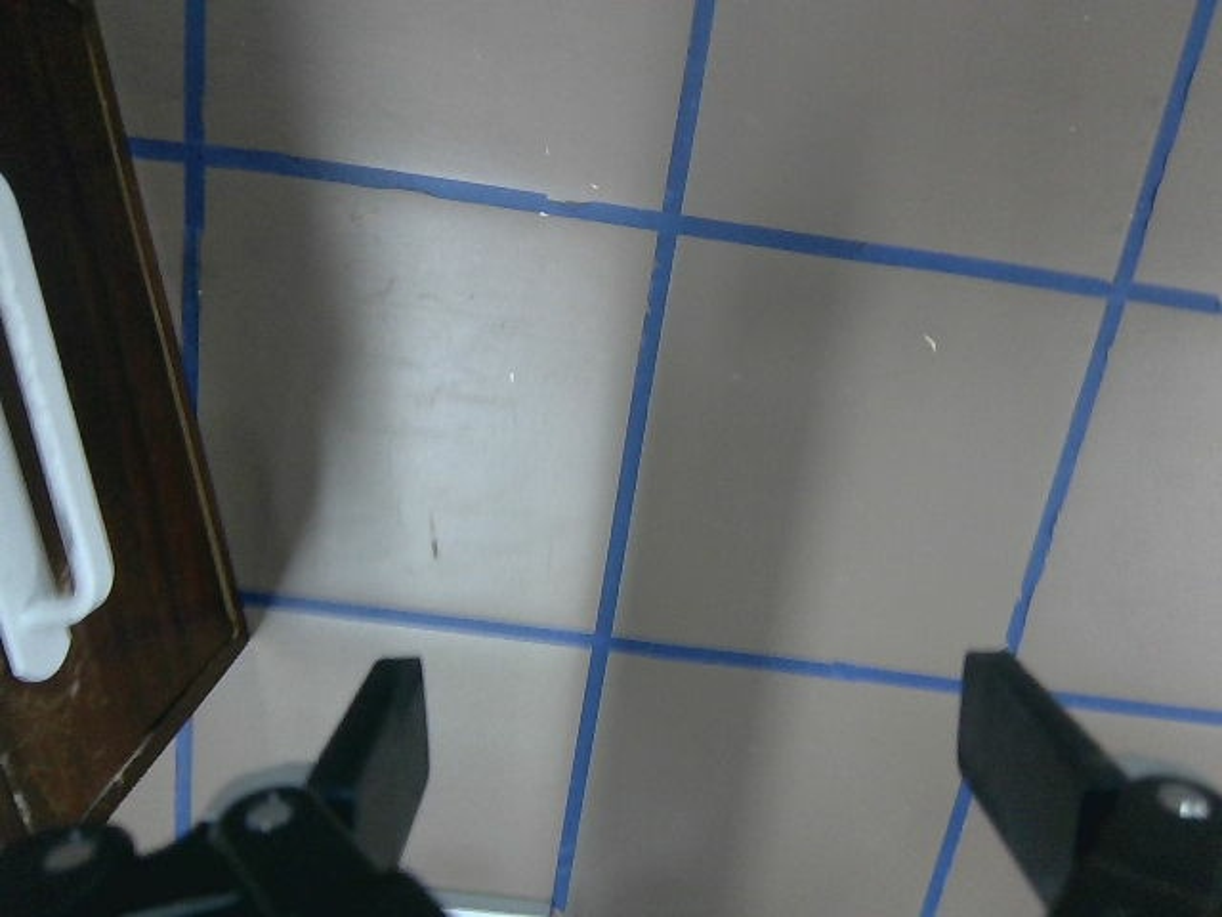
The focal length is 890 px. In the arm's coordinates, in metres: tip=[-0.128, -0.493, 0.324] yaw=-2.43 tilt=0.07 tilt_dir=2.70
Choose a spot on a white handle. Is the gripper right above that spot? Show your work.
White handle: pixel (41, 612)
Spot straight below the gripper: (643, 361)
Error right in the image ≈ -0.219 m
Error up in the image ≈ -0.055 m
Image right, in the arm's axes = (cos(yaw), sin(yaw)) = (cos(-2.43), sin(-2.43)) = (-0.757, -0.653)
Image up, in the arm's axes = (-sin(yaw), cos(yaw)) = (0.653, -0.757)
Move = error right × image right + error up × image up = -0.219 × (-0.757, -0.653) + (-0.055) × (0.653, -0.757) = (0.130, 0.185) m
New position = tip + move = (-0.128, -0.493) + (0.130, 0.185) = (0.002, -0.308) m
Distance to move = √(0.130² + 0.185²) = 0.226 m
Lined up (within 0.02 m)? 0.226 ≥ 0.02, so no
